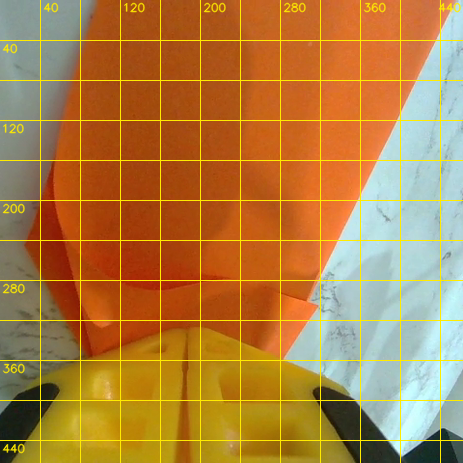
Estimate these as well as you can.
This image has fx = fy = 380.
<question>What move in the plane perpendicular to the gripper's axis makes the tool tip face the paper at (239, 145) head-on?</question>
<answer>11 mm right; 49 mm up</answer>
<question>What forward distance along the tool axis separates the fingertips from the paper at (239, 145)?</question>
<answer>~9 mm</answer>
